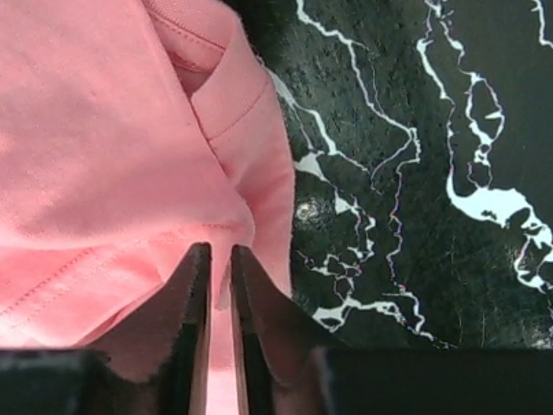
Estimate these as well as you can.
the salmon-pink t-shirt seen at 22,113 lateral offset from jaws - 57 millimetres to the left
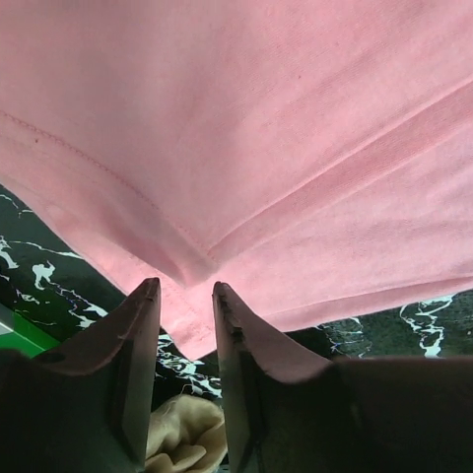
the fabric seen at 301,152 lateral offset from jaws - 37 millimetres to the right
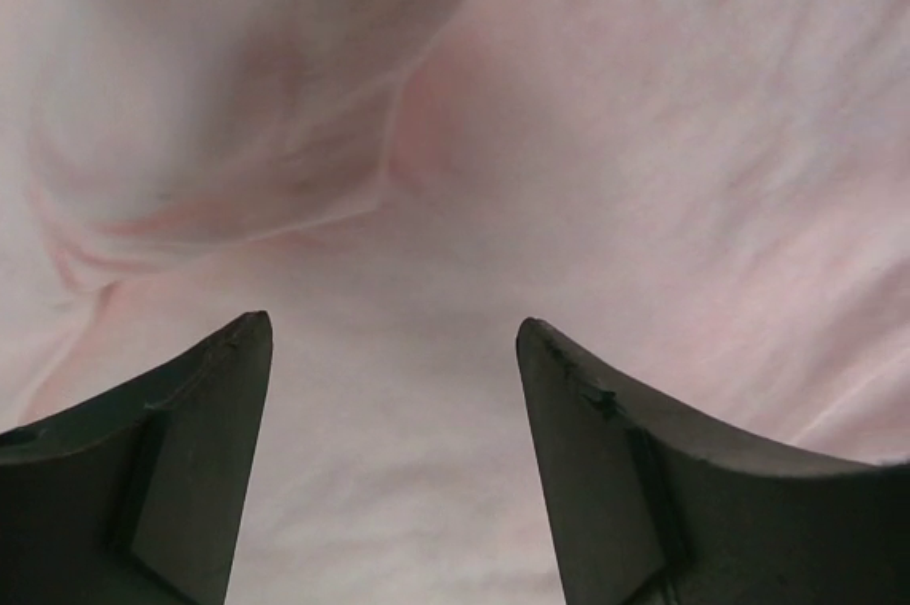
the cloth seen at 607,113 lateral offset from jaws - 54 millimetres to the right
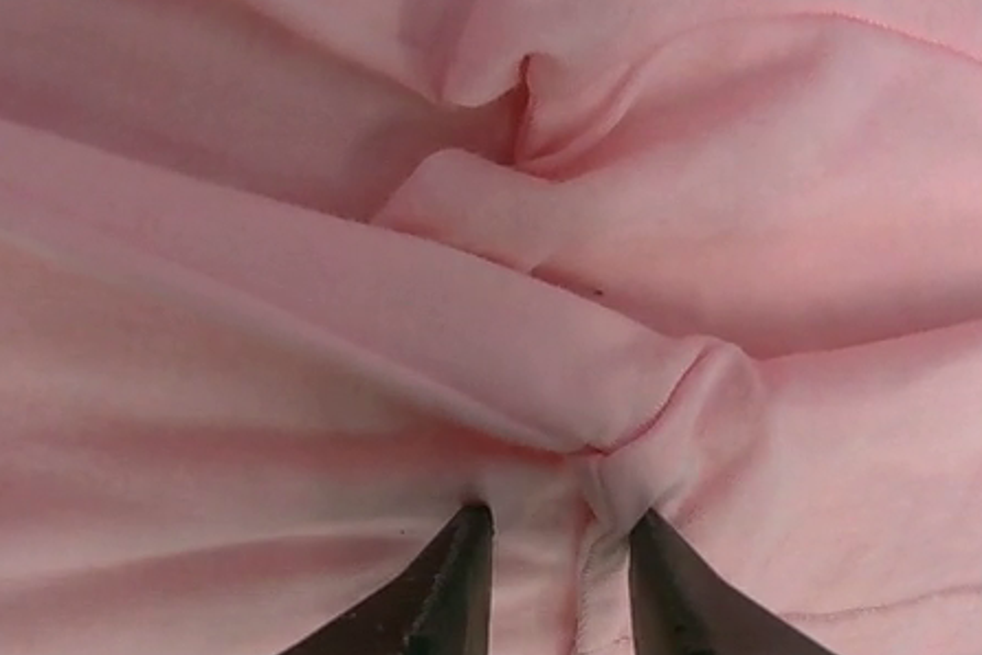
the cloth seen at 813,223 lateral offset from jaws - 44 millimetres to the right
